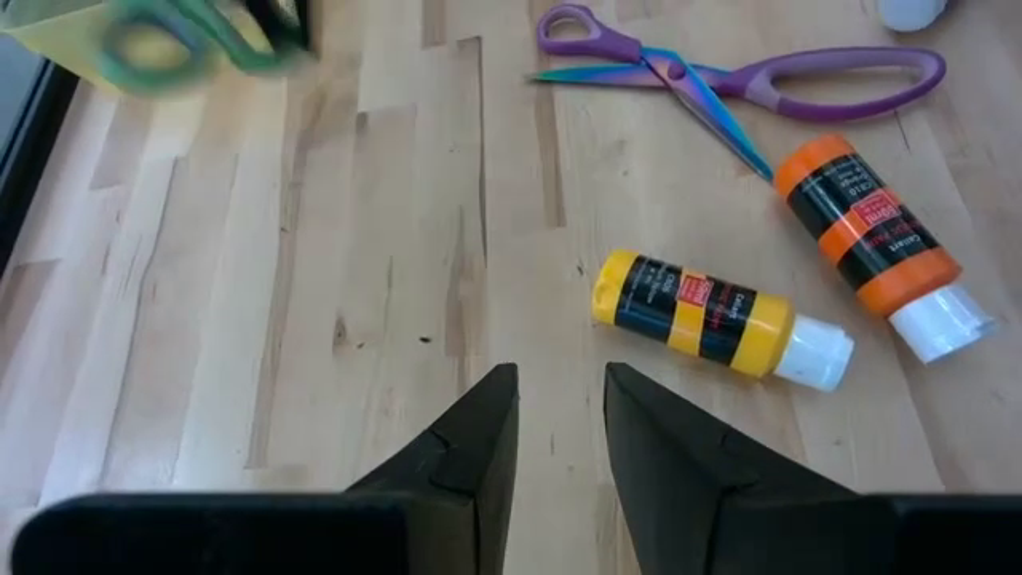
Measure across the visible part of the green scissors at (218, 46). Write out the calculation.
True span ≈ 14.9 cm
Endpoints: (101, 46), (308, 46)
Span in the image = 308 - 101 = 207 px
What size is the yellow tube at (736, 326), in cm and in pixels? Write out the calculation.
True span ≈ 9.8 cm
Endpoints: (598, 280), (846, 363)
Span in the image = √((846 - 598)² + (363 - 280)²) = 262 px
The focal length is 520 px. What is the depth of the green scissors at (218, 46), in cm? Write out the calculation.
Distance from the camera = focal length × true span / span in the image = 520 × 14.9 / 207 = 37.4 cm
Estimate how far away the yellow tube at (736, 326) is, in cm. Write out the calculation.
Distance from the camera = focal length × true span / span in the image = 520 × 9.8 / 262 = 19.5 cm
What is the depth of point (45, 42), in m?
0.369
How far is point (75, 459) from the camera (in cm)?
28.9
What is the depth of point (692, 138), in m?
0.272
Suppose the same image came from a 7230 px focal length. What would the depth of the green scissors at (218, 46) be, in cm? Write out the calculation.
Distance from the camera = focal length × true span / span in the image = 7230 × 14.9 / 207 = 520.4 cm
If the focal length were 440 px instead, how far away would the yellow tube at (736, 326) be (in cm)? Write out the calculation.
Distance from the camera = focal length × true span / span in the image = 440 × 9.8 / 262 = 16.5 cm
